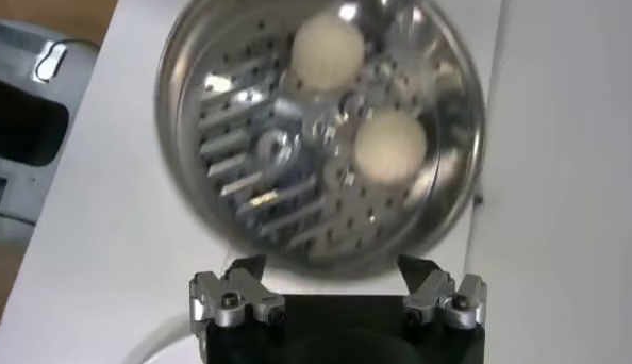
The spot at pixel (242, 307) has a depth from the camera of 144 millimetres.
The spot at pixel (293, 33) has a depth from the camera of 378 millimetres.
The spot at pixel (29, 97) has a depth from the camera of 814 millimetres.
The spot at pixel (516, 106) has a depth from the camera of 568 millimetres.
